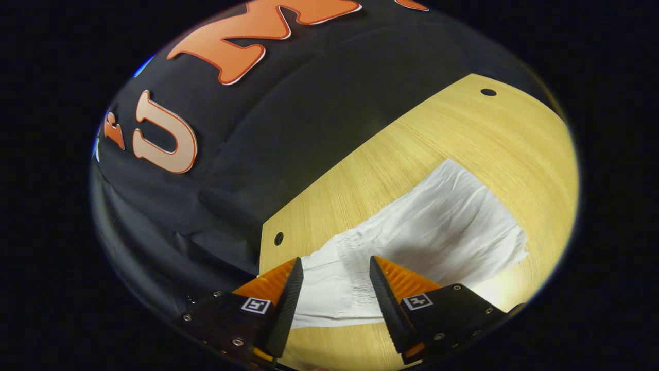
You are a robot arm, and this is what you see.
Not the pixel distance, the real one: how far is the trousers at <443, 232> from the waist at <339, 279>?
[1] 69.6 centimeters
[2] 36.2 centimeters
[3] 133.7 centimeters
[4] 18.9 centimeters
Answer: 4
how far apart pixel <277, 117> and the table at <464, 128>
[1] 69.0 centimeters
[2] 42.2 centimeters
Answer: 2
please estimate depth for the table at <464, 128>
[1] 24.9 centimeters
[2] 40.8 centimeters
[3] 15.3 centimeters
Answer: 1
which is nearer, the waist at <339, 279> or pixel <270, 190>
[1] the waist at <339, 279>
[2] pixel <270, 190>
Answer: 1
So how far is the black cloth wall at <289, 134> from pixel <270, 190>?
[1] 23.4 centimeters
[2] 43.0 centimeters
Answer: 1
